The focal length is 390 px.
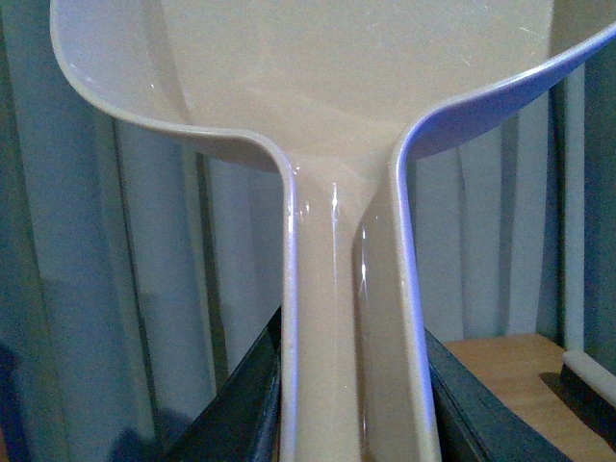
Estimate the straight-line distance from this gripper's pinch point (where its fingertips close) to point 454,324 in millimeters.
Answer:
721

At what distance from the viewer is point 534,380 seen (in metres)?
0.622

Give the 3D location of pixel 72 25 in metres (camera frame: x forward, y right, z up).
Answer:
(0.151, -0.093, 0.084)

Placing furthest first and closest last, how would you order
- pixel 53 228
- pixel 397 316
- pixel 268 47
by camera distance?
pixel 53 228, pixel 268 47, pixel 397 316

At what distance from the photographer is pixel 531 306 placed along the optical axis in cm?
74.4

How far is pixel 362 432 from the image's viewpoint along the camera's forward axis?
0.085 meters

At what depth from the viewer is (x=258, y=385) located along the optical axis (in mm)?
71

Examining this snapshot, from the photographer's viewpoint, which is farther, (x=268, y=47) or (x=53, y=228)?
(x=53, y=228)

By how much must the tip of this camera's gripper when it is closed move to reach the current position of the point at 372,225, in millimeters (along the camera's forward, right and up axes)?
(-9, 7, 24)

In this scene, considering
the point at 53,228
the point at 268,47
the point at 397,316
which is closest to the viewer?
the point at 397,316

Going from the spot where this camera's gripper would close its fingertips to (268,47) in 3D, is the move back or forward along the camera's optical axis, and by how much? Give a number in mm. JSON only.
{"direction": "forward", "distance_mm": 83}

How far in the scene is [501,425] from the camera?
6.4 centimetres

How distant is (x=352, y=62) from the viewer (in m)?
0.174

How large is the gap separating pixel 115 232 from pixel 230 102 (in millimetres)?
592

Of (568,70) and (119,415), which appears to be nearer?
(568,70)

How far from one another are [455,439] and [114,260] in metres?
0.719

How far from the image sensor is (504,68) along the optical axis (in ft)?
0.519

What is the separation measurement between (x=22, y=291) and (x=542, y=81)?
2.555 ft

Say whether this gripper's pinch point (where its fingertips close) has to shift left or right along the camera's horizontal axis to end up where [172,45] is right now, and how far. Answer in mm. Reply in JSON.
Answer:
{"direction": "left", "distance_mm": 76}

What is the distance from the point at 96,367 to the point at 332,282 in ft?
2.351

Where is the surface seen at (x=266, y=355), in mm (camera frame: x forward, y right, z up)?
(79, -9, -25)

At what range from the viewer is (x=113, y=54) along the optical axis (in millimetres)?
168

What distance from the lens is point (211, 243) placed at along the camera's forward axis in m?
0.700

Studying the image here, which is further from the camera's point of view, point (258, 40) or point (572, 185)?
point (572, 185)

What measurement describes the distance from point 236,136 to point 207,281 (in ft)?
2.102

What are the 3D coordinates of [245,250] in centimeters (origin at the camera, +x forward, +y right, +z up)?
(65.5, -10.5, -2.5)

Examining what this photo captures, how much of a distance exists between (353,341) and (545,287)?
0.794 metres
